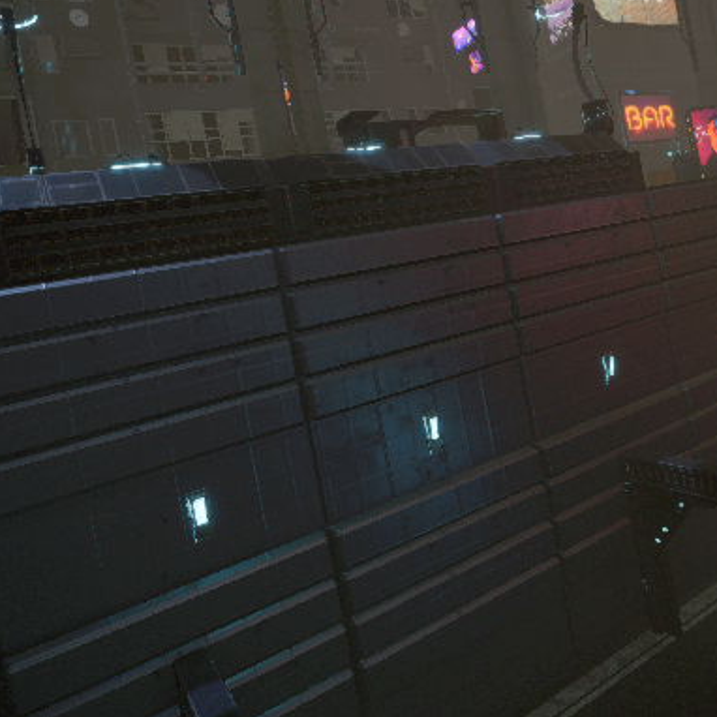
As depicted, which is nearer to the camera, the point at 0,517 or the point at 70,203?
the point at 0,517

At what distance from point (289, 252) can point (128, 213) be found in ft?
10.6

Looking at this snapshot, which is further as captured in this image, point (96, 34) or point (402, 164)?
point (96, 34)

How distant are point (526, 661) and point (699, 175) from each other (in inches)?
803

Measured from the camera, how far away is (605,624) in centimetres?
1707

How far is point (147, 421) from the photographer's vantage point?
11282mm

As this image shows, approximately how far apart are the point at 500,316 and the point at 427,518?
511cm

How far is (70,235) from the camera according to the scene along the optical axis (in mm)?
11014

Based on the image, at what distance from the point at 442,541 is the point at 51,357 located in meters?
9.12

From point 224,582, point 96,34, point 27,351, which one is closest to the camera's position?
point 27,351

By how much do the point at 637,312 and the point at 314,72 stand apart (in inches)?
466

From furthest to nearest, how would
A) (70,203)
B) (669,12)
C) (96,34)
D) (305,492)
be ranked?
1. (669,12)
2. (96,34)
3. (305,492)
4. (70,203)

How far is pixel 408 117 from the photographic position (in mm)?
26692

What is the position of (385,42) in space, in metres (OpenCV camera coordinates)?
(1.25, -14.61, 26.02)

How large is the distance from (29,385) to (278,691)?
295 inches

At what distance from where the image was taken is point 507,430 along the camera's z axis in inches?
605

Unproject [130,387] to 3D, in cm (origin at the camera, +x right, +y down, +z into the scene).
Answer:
(-410, 46, 1091)

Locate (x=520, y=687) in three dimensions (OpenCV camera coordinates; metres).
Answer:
(3.92, 7.82, 15.68)

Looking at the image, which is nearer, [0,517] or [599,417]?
[0,517]

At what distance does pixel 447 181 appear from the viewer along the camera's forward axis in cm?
1481

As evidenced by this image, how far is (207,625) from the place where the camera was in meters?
11.8

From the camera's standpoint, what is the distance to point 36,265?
423 inches

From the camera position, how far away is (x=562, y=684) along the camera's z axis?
53.6ft
